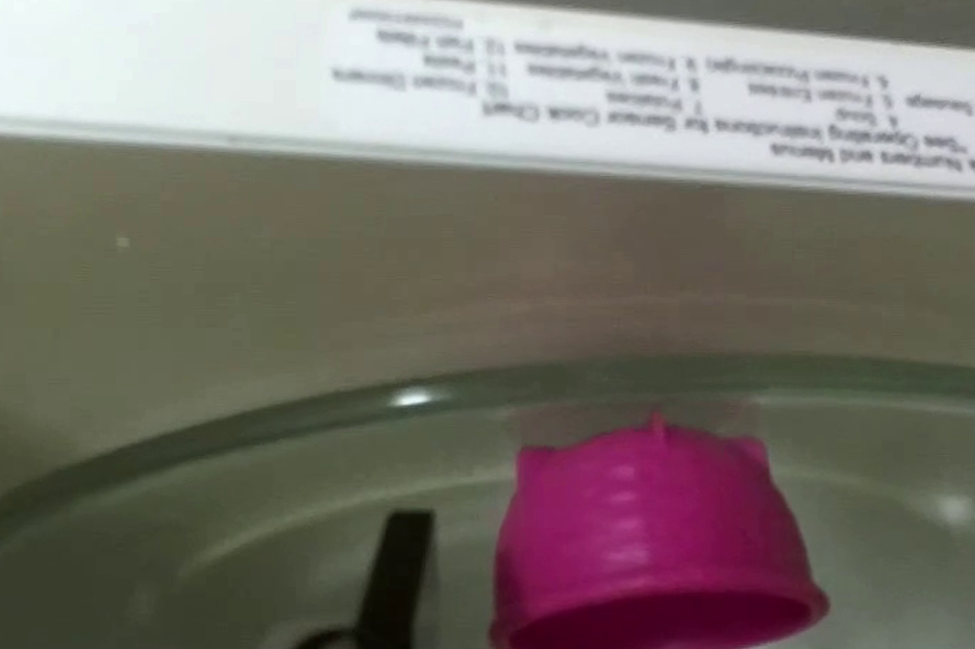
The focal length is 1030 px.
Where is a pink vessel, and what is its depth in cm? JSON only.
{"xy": [654, 544], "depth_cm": 16.5}
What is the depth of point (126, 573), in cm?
24.3
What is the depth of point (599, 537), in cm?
16.9
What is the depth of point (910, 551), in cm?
27.9
